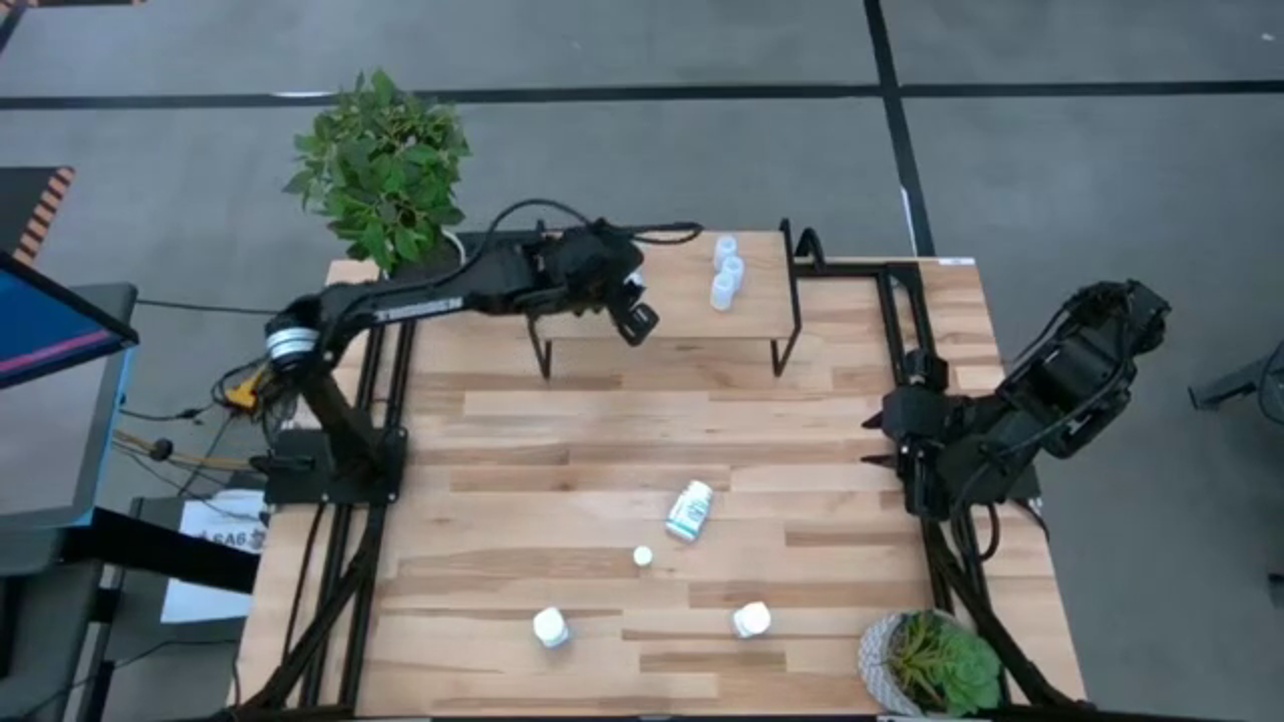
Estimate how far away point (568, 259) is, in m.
0.736
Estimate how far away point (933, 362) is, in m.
0.694
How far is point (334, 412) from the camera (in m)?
0.815
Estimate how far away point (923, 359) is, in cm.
68.9
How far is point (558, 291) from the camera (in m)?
0.731
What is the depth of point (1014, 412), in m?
0.560
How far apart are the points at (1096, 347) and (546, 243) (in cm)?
56.2
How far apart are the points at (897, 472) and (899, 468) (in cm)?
0.6
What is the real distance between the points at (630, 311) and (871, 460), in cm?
35.0
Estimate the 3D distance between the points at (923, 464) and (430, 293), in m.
0.556
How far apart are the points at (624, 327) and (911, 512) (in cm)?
41.4
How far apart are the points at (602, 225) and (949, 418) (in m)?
0.428
